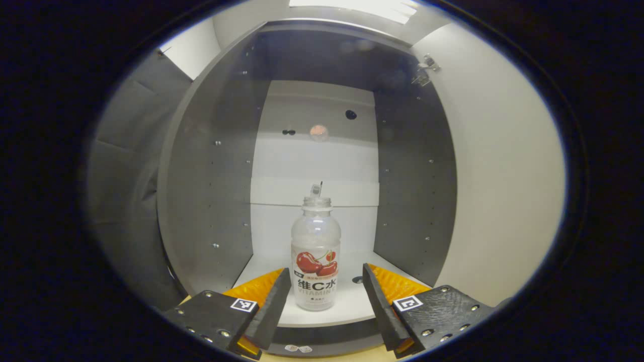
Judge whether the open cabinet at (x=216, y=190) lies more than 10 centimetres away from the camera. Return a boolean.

True

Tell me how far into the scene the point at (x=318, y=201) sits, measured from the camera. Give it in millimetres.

Approx. 178 millimetres

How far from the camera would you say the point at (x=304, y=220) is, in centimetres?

Approx. 17.9 centimetres

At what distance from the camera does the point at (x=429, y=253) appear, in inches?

Approx. 9.1 inches

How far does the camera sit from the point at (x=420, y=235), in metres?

Approx. 0.273 metres

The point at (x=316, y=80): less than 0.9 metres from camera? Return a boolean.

True

